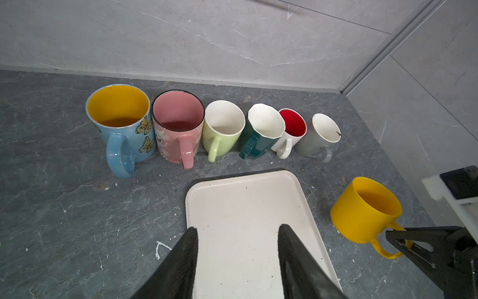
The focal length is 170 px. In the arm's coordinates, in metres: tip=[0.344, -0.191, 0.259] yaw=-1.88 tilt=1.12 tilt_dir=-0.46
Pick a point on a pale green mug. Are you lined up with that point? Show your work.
Pale green mug: at (224, 119)
Spot straight below the gripper: (195, 261)
Gap right in the image ≈ 0.021 m
Gap up in the image ≈ 0.239 m
Image right, in the arm's axes = (cos(yaw), sin(yaw)) = (cos(-1.88), sin(-1.88)) = (-0.304, -0.953)
Image up, in the arm's axes = (-sin(yaw), cos(yaw)) = (0.953, -0.304)
Move = gap right × image right + gap up × image up = 0.021 × (-0.304, -0.953) + 0.239 × (0.953, -0.304) = (0.221, -0.093) m
Goal = tip + move = (0.344, -0.191) + (0.221, -0.093) = (0.565, -0.284) m
Distance to move = √(0.221² + (-0.093)²) = 0.240 m
Lined up (within 0.02 m)? 0.240 ≥ 0.02, so no
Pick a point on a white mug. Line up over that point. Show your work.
White mug: at (296, 126)
Spot straight below the gripper: (195, 261)
Gap right in the image ≈ 0.216 m
Gap up in the image ≈ 0.278 m
Image right, in the arm's axes = (cos(yaw), sin(yaw)) = (cos(-1.88), sin(-1.88)) = (-0.304, -0.953)
Image up, in the arm's axes = (-sin(yaw), cos(yaw)) = (0.953, -0.304)
Move = gap right × image right + gap up × image up = 0.216 × (-0.304, -0.953) + 0.278 × (0.953, -0.304) = (0.199, -0.290) m
Goal = tip + move = (0.344, -0.191) + (0.199, -0.290) = (0.543, -0.481) m
Distance to move = √(0.199² + (-0.290)²) = 0.352 m
Already lined up (within 0.02 m)? 0.352 ≥ 0.02, so no
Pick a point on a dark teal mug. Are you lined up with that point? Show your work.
Dark teal mug: at (272, 128)
Spot straight below the gripper: (195, 261)
Gap right in the image ≈ 0.127 m
Gap up in the image ≈ 0.227 m
Image right, in the arm's axes = (cos(yaw), sin(yaw)) = (cos(-1.88), sin(-1.88)) = (-0.304, -0.953)
Image up, in the arm's axes = (-sin(yaw), cos(yaw)) = (0.953, -0.304)
Move = gap right × image right + gap up × image up = 0.127 × (-0.304, -0.953) + 0.227 × (0.953, -0.304) = (0.178, -0.190) m
Goal = tip + move = (0.344, -0.191) + (0.178, -0.190) = (0.522, -0.381) m
Distance to move = √(0.178² + (-0.190)²) = 0.260 m
Lined up (within 0.02 m)? 0.260 ≥ 0.02, so no
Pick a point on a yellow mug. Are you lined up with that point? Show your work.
Yellow mug: at (366, 211)
Spot straight below the gripper: (195, 261)
Gap right in the image ≈ 0.264 m
Gap up in the image ≈ 0.062 m
Image right, in the arm's axes = (cos(yaw), sin(yaw)) = (cos(-1.88), sin(-1.88)) = (-0.304, -0.953)
Image up, in the arm's axes = (-sin(yaw), cos(yaw)) = (0.953, -0.304)
Move = gap right × image right + gap up × image up = 0.264 × (-0.304, -0.953) + 0.062 × (0.953, -0.304) = (-0.021, -0.270) m
Goal = tip + move = (0.344, -0.191) + (-0.021, -0.270) = (0.323, -0.461) m
Distance to move = √((-0.021)² + (-0.270)²) = 0.271 m
Lined up (within 0.02 m)? 0.271 ≥ 0.02, so no
